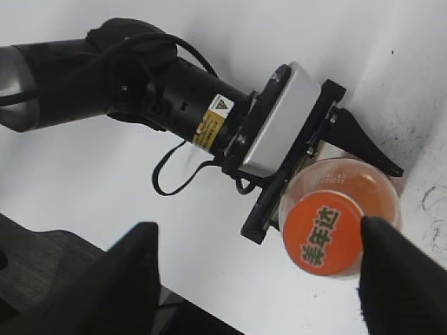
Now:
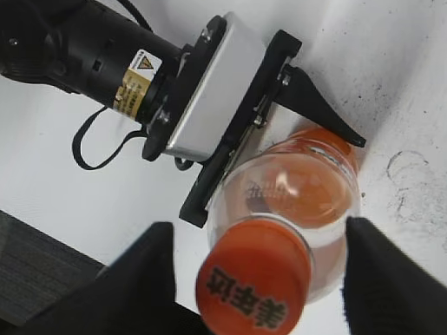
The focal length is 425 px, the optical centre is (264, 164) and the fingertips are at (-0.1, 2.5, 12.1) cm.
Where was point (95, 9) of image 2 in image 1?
[183, 65]
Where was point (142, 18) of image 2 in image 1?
[214, 73]
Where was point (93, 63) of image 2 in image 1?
[181, 105]
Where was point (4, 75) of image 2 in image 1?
[109, 115]
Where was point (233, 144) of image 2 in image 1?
[289, 170]
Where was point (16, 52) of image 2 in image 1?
[123, 95]
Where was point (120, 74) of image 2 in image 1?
[201, 113]
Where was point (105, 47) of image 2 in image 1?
[191, 92]
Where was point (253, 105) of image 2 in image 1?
[306, 139]
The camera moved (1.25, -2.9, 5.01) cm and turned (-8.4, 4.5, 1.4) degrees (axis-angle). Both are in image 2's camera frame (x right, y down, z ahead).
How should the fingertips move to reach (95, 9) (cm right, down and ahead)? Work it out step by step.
Same point in image 1: (183, 65)
Lens distortion: small
With the camera's turn undone = (183, 65) rotated by (8.4, -4.5, -1.4) degrees = (140, -4)
Shift in x = 140 - 95 = 45 px
Pixels from centre = 140 - 264 = -124 px
Depth = (focal length · move right - pixels from centre · move ahead) / shift = (425 · 1.25 - (-124) · 5.01) / 45 = (531.25 - (-621.24)) / 45 = 1152.49 / 45 = 25.6 cm
Right of the camera ≈ -10.1 cm
Down from the camera ≈ -9.2 cm
From the fingertips = (right, down, depth) - fingertips = (-10.1, -9.2, 25.6) - (-0.1, 2.5, 12.1) = (-10.0, -11.7, 13.5) cm
Would closing now pinch that exact spot? no
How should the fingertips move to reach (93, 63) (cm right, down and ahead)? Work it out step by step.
Same point in image 1: (181, 105)
Lens distortion: small
With the camera's turn undone = (181, 105) rotated by (8.4, -4.5, -1.4) degrees = (140, 40)
Shift in x = 140 - 93 = 47 px
Pixels from centre = 140 - 264 = -124 px
Depth = (focal length · move right - pixels from centre · move ahead) / shift = (425 · 1.25 - (-124) · 5.01) / 47 = (531.25 - (-621.24)) / 47 = 1152.49 / 47 = 24.5 cm
Right of the camera = (x - centre x) · depth / focal length = (93 - 264) · 24.5 / 425 = -9.9 cm
Down from the camera = (y - centre y) · depth / focal length = (63 - 164) · 24.5 / 425 = -5.8 cm
From the fingertips = (right, down, depth) - fingertips = (-9.9, -5.8, 24.5) - (-0.1, 2.5, 12.1) = (-9.8, -8.3, 12.4) cm
Would closing now pinch that exact spot? no
